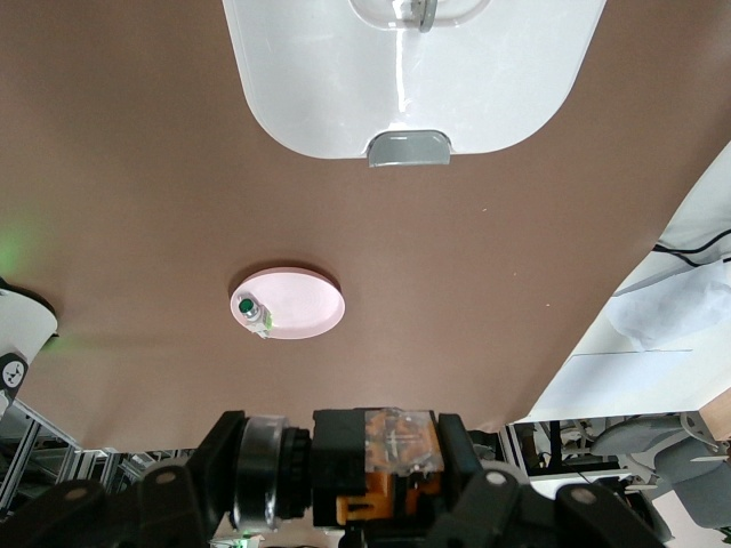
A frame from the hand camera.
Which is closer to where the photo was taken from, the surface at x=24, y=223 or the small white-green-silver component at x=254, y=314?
The surface at x=24, y=223

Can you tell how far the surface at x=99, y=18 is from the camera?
About 39.0 cm

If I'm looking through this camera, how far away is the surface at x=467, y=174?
About 55.9 cm

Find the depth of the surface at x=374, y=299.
About 75.0 cm

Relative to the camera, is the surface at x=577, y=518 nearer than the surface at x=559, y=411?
Yes

